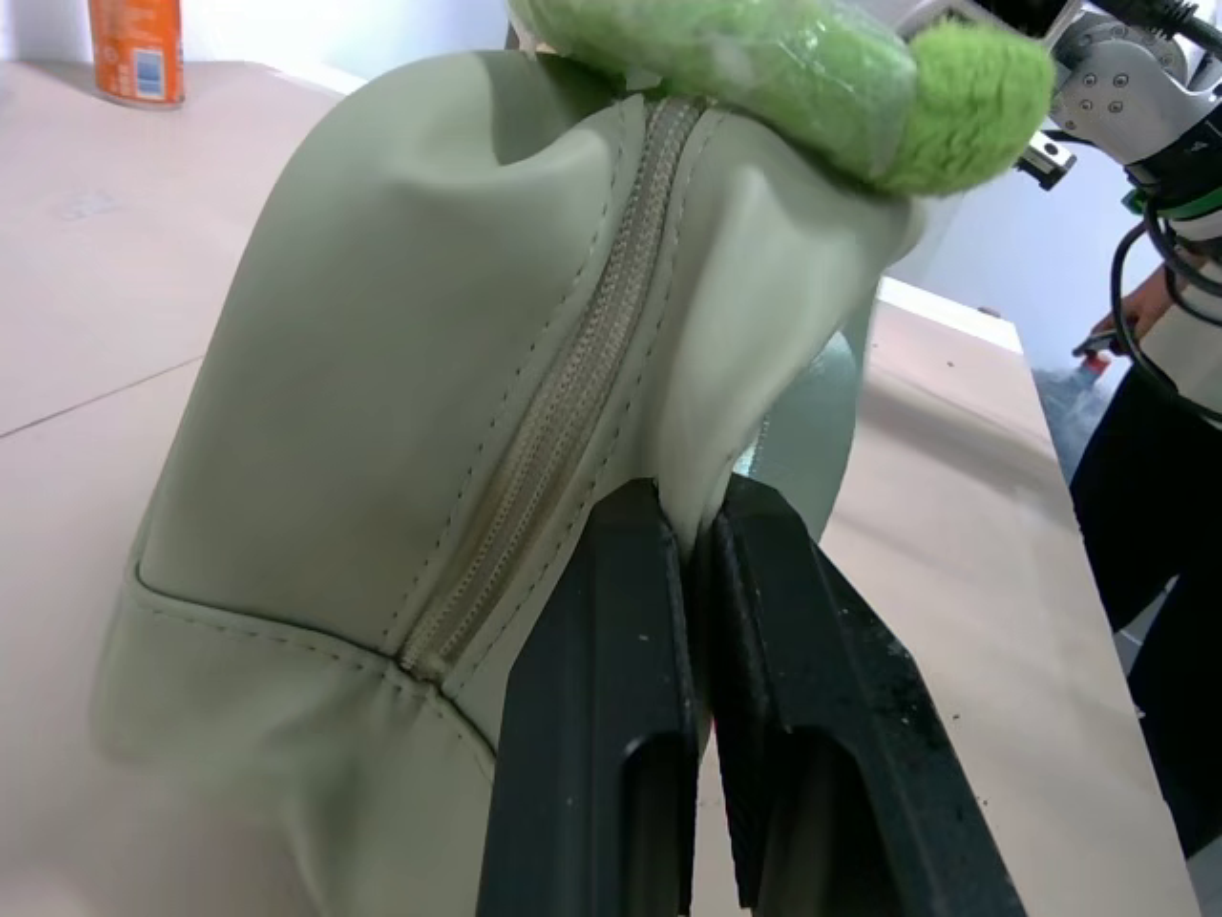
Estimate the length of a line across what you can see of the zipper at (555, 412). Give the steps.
Actual size ≈ 8.9 cm
Edges: (433, 680), (696, 105)
Size in the image = √((696 - 433)² + (680 - 105)²) = 632 px
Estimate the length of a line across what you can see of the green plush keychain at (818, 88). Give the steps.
Actual size ≈ 7.1 cm
Edges: (548, 43), (1037, 126)
Size in the image = √((1037 - 548)² + (126 - 43)²) = 496 px
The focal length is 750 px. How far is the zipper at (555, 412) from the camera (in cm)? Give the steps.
Distance = focal length · actual size / size in the image = 750 · 8.9 / 632 = 10.6 cm
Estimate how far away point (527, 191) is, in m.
0.098
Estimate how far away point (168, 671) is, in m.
0.124
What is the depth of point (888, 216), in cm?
10.1
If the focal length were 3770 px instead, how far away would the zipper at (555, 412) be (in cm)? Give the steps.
Distance = focal length · actual size / size in the image = 3770 · 8.9 / 632 = 53.1 cm
